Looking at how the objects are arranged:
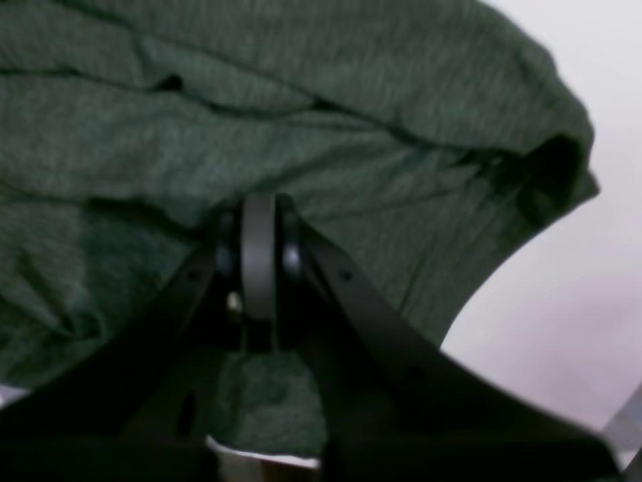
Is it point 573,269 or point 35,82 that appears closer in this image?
point 35,82

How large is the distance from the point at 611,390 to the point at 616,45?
0.22 metres

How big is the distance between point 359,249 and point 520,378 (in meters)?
0.14

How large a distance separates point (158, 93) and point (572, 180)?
0.500 ft

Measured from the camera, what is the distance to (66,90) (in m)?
0.11

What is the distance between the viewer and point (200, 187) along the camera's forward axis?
0.420 feet

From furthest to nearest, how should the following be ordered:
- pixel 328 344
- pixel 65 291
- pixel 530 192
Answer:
pixel 530 192
pixel 65 291
pixel 328 344

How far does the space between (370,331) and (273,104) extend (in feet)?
0.28

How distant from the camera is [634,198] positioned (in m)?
0.21

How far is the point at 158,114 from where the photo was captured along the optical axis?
120 millimetres

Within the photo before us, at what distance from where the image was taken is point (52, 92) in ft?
0.35

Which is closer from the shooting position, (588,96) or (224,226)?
(224,226)

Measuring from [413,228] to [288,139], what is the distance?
0.07 meters

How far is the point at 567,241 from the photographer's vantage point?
0.20 meters

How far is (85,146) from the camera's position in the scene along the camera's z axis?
0.374 ft

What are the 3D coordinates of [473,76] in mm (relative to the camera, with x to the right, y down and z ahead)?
(50, -55, 127)

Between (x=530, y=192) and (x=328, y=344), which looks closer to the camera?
(x=328, y=344)

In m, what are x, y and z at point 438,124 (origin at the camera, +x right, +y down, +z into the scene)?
(0.040, -0.040, 0.132)

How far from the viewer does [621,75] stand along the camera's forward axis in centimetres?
18.1

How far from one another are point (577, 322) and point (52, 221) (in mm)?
270

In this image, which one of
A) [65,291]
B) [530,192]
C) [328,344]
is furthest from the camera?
[530,192]

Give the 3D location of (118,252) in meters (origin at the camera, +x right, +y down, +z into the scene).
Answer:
(-0.069, 0.004, 0.119)

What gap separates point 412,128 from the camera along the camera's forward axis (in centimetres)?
13.3
